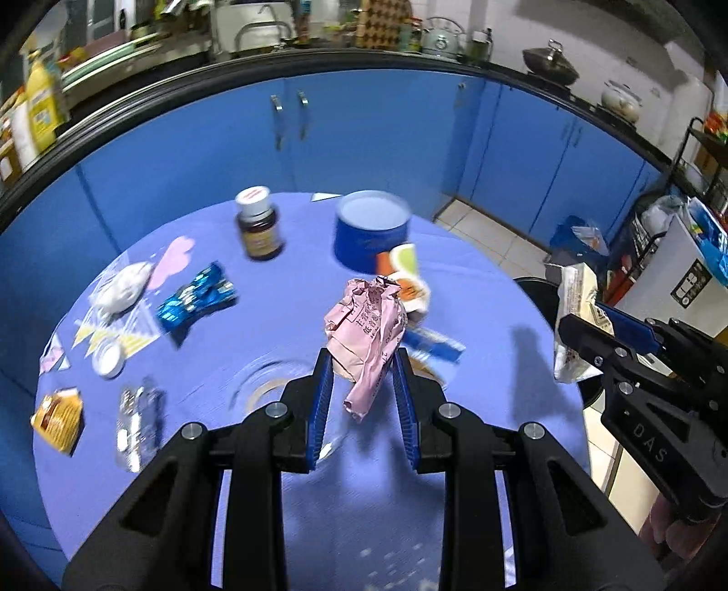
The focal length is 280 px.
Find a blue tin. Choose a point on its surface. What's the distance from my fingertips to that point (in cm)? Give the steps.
Where the fingertips would meet: at (362, 365), depth ≈ 13.1 cm
Blue tin: at (372, 220), depth ≈ 24.5 cm
Ahead = object depth - fingertip depth = 24.5 - 13.1 = 11.4 cm
Right of the fingertips ≈ 0.9 cm
Down from the fingertips ≈ -9.9 cm
Distance = √(ahead² + right² + down²) = √(11.4² + 0.9² + (-9.9)²) = 15.1 cm
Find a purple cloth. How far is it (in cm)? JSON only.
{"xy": [362, 522], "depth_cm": 13.5}
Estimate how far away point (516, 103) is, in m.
0.90
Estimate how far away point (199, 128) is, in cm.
32.2
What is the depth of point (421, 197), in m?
1.07
